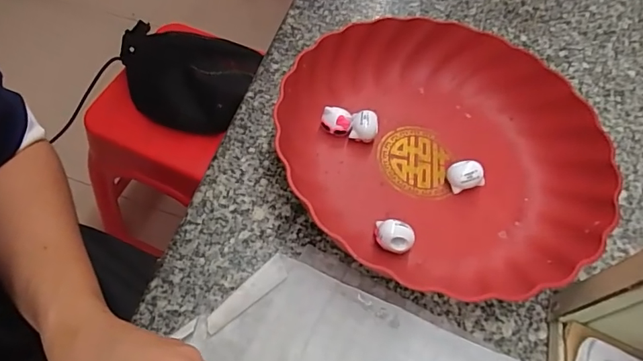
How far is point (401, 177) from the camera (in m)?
0.337
